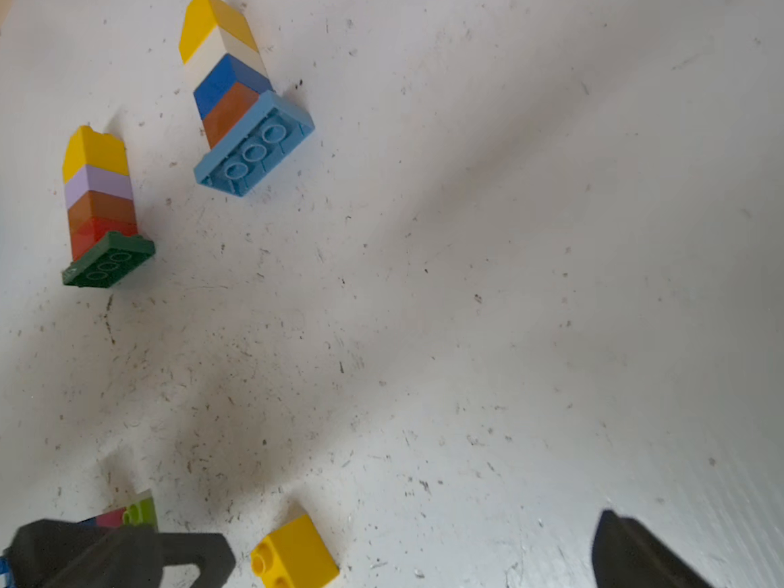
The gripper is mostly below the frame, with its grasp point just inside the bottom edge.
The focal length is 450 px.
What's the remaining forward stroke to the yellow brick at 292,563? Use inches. approximately 2.9 inches
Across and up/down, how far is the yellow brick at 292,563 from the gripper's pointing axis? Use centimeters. 3.7 centimeters to the left / 11.2 centimeters down
